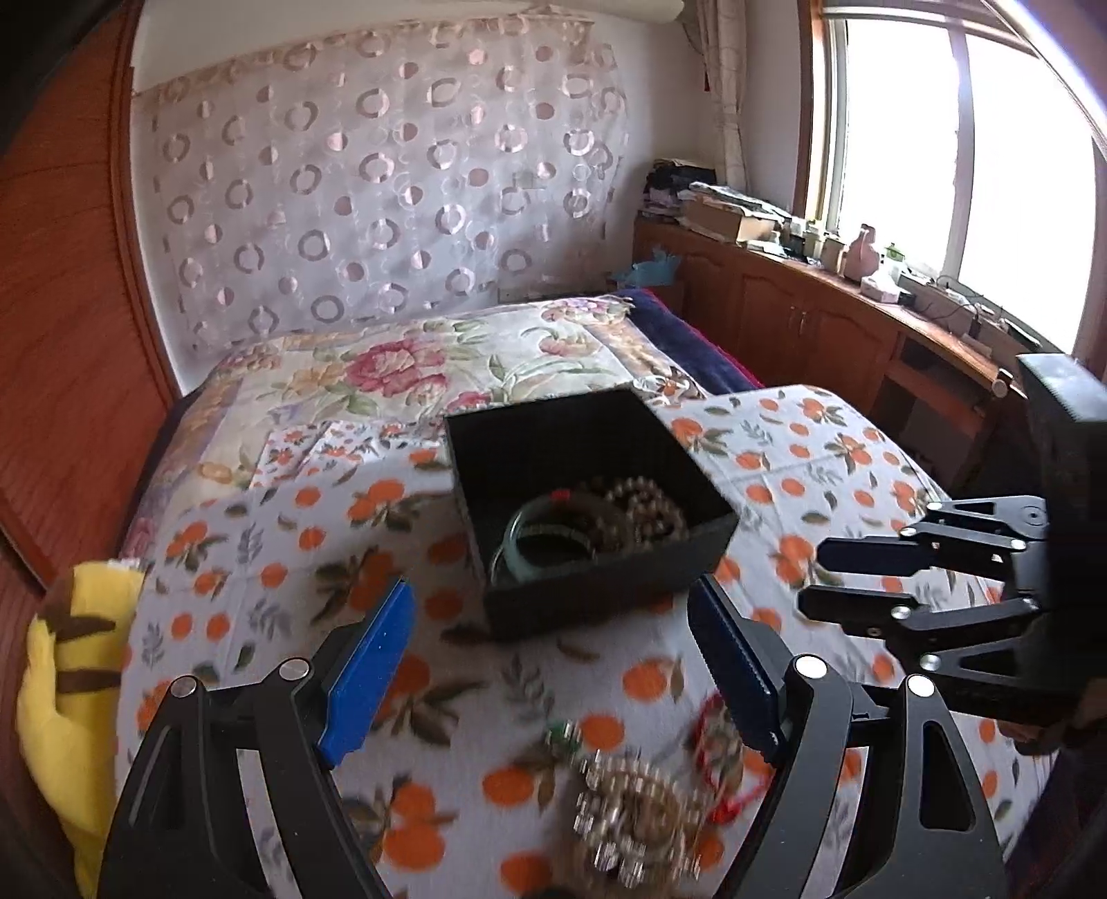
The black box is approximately 5.6 inches in width.
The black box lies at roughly 10.6 inches from the camera.
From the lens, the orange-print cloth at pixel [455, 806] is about 5.3 inches away.
